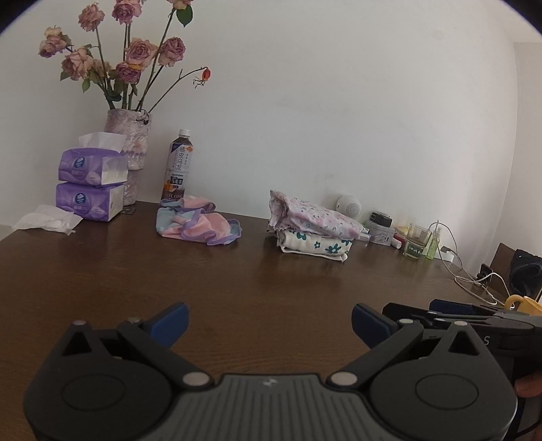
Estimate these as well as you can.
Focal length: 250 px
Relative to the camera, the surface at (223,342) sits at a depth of 0.23 m.
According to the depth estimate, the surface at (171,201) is 0.60 m from the camera.
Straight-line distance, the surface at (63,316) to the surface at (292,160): 0.68 m.
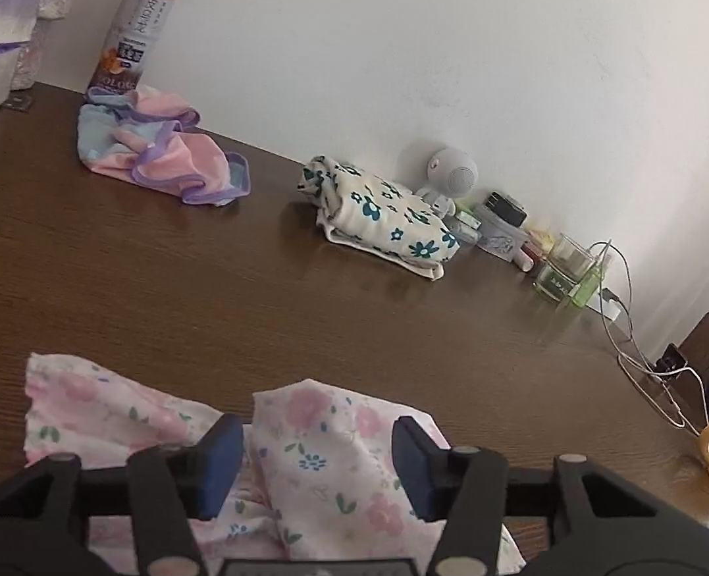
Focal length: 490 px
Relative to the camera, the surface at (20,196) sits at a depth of 0.28 m.
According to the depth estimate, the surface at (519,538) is 0.26 m from the camera.
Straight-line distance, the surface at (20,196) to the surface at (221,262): 0.16 m.
